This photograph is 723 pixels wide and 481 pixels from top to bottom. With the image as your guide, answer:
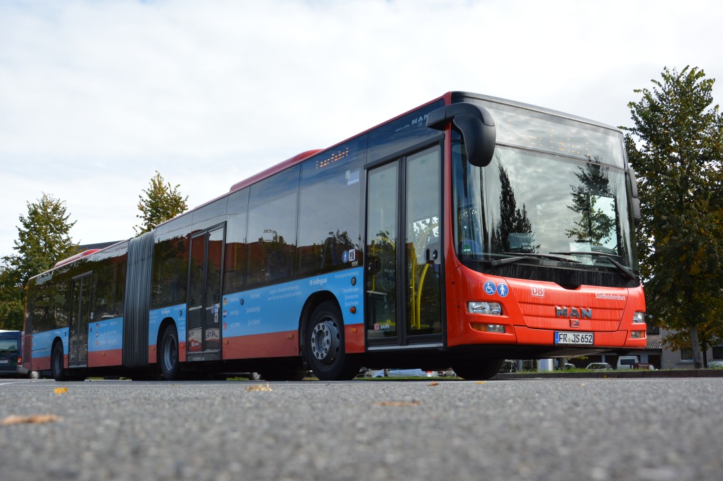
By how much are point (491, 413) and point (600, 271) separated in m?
6.04

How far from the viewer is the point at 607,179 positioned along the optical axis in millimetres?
10436

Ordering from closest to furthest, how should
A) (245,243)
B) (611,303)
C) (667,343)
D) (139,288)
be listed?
1. (611,303)
2. (245,243)
3. (139,288)
4. (667,343)

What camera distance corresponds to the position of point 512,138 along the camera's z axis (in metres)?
9.72

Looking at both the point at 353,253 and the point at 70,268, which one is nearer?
the point at 353,253

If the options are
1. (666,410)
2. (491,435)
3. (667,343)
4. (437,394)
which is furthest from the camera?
(667,343)

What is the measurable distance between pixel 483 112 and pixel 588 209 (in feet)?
6.99

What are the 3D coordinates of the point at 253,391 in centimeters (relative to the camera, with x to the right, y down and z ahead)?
(-92, 129, 688)

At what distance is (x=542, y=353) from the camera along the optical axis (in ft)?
32.4

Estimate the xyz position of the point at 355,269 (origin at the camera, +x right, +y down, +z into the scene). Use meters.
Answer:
(-0.08, 0.38, 10.58)

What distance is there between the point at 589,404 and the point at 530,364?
3046 centimetres

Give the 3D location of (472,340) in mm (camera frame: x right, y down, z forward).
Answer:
(1215, 1100, 8797)

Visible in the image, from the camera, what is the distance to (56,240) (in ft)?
148

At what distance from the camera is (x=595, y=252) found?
32.5 feet

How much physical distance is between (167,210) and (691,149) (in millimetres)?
21044

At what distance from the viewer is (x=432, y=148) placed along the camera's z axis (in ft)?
31.5

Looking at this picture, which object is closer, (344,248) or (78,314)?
(344,248)

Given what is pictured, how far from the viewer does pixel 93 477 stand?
2670 mm

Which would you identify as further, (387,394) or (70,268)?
(70,268)

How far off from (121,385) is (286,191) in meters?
3.86

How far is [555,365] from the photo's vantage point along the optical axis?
41.6m

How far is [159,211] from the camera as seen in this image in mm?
34393

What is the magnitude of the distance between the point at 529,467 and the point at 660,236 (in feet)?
70.4
